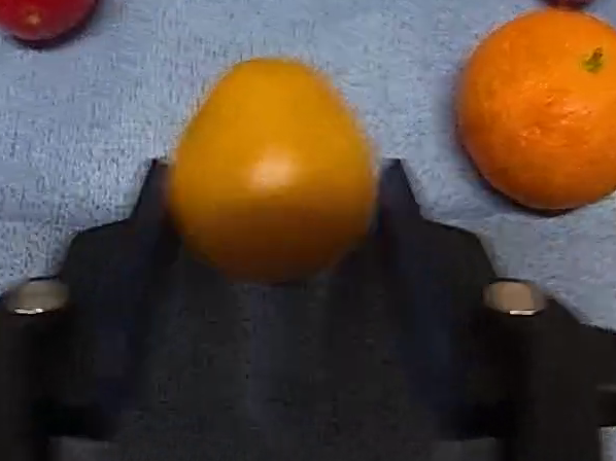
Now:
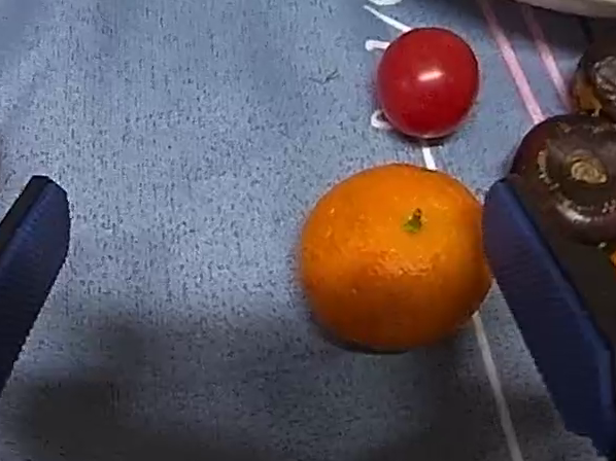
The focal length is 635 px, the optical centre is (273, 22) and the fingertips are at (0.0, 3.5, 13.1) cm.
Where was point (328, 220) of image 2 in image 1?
[502, 55]
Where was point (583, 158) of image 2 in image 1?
out of view
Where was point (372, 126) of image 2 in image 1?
out of view
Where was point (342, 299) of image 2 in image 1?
[518, 141]
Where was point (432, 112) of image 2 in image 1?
out of view
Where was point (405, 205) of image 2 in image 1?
[581, 45]
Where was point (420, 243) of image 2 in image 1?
[601, 83]
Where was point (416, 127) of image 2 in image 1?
out of view
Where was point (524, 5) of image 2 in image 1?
out of view
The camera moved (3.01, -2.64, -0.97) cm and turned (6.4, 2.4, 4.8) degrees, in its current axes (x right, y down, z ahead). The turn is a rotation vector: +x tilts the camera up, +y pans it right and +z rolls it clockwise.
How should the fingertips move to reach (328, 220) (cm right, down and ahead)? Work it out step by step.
In image 1: (502, 55)
Lens distortion: small
With the camera's turn undone = (502, 55) rotated by (-6.4, -2.4, -4.8) degrees = (479, 108)
Shift in x = 479 - 328 = 151 px
Pixels from centre = 479 - 273 = 206 px
Depth = (focal length * move right - pixels from centre * move ahead) / shift = (635 * 3.01 - 206 * (-0.97)) / 151 = (1911.35 - (-199.82)) / 151 = 2111.17 / 151 = 14.0 cm
Right of the camera ≈ 1.3 cm
Down from the camera ≈ 4.5 cm
Offset = (right, down, depth) - fingertips = (1.3, 4.5, 14.0) - (0.0, 3.5, 13.1) = (1.3, 1.0, 0.9) cm
Between the fingers? maybe
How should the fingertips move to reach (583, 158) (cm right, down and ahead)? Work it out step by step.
In image 1: out of view, so can't triangulate
Depth ≈ 14.8 cm
Right of the camera ≈ 8.1 cm
Down from the camera ≈ 3.5 cm
Offset = (right, down, depth) - fingertips = (8.1, 3.5, 14.8) - (0.0, 3.5, 13.1) = (8.1, 0.0, 1.7) cm
Between the fingers? no
